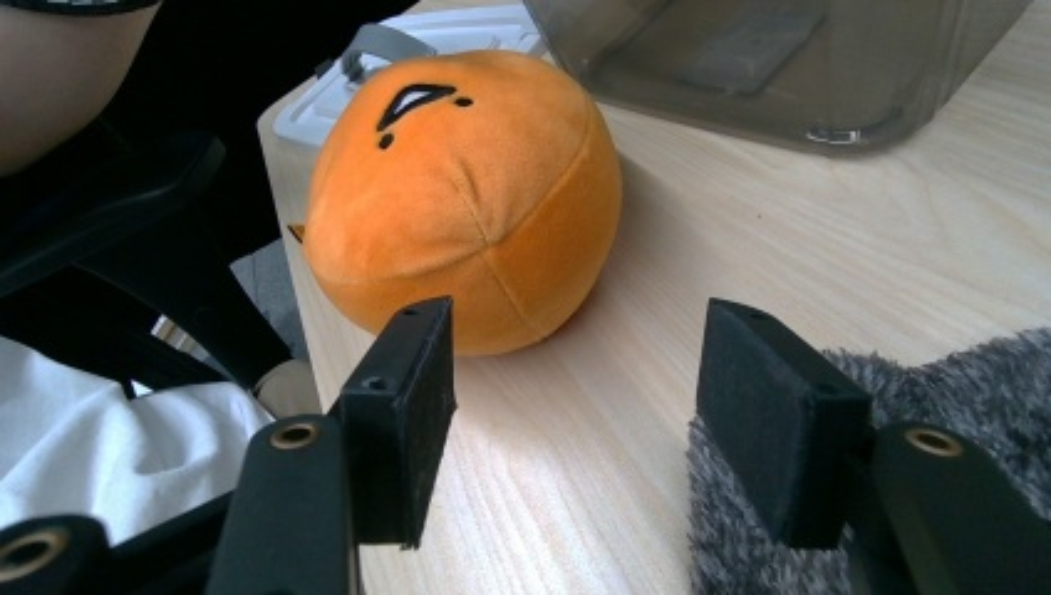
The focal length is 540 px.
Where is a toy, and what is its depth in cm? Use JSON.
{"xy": [464, 187], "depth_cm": 15.5}
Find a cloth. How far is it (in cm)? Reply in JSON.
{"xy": [967, 373], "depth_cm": 13.3}
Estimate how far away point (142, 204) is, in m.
0.38
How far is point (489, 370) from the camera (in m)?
0.23
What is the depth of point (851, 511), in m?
0.07
